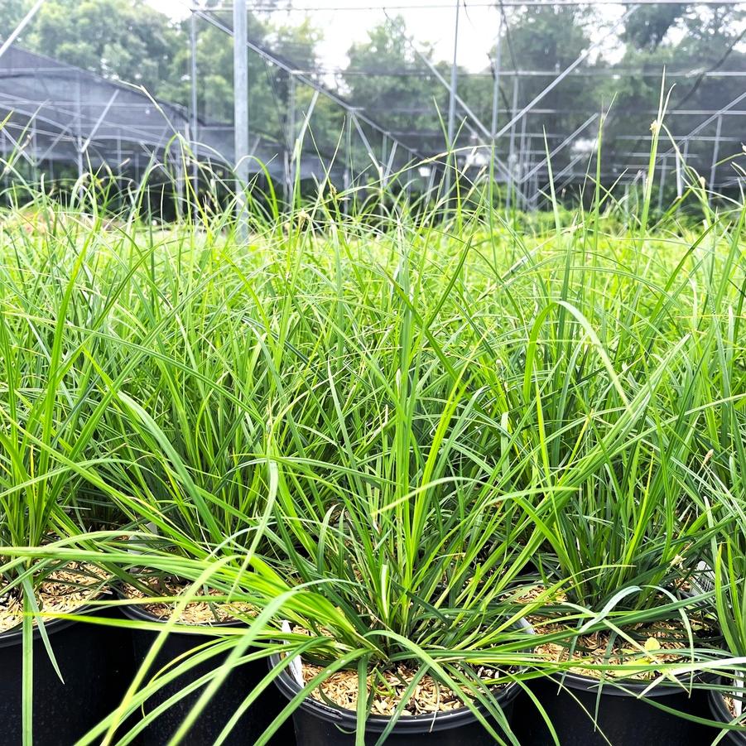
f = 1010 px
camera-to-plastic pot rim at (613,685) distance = 102.4 cm
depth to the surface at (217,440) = 125.2 cm
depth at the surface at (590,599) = 114.5 cm
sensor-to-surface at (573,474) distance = 105.7 cm
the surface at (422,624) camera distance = 107.4 cm
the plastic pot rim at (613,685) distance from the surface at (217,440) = 54.7 cm
